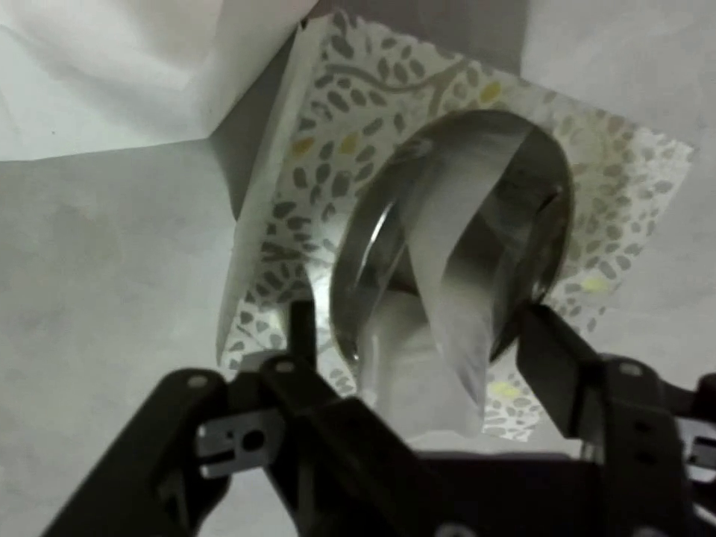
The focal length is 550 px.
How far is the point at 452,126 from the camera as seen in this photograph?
0.481 ft

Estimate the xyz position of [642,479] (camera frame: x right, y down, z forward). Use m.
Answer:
(0.042, 0.031, 0.084)

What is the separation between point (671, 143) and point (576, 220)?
0.032m

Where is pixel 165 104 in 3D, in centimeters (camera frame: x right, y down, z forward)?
(-9.2, -7.9, 25.6)

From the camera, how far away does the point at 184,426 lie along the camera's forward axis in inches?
3.87

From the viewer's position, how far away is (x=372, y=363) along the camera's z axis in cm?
14.9

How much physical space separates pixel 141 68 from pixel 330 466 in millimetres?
209

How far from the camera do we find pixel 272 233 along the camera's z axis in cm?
14.8

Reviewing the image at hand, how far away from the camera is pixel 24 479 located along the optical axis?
13.44 inches

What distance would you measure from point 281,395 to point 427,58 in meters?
0.089

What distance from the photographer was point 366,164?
0.145m

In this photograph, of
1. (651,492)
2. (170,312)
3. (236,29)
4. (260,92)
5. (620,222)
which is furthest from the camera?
(170,312)

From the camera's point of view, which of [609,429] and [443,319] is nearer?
[609,429]

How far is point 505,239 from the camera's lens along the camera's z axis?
16.1 cm

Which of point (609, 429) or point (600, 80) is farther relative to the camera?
point (600, 80)

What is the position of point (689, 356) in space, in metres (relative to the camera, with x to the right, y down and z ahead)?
(0.205, 0.055, 0.354)

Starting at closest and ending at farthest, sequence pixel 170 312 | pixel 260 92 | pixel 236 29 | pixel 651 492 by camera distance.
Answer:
pixel 651 492 → pixel 236 29 → pixel 260 92 → pixel 170 312

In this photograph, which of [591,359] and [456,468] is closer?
[456,468]

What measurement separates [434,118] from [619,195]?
0.195 ft

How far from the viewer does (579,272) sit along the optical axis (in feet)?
0.552

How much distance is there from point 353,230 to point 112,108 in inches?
6.68

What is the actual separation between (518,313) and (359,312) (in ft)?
0.163

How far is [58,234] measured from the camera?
282 mm
